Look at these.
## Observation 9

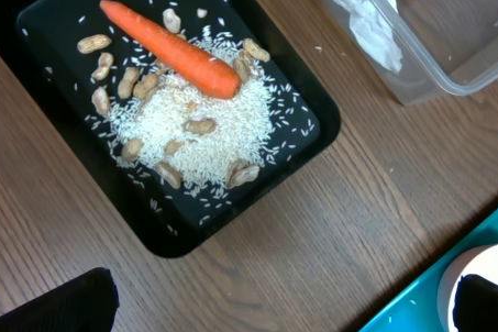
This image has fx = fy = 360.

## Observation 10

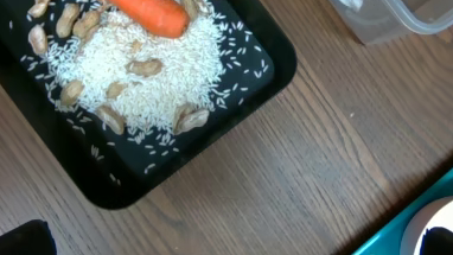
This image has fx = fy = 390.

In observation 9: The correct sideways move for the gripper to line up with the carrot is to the left.
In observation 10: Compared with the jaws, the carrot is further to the left in the image.
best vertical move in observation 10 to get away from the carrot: down
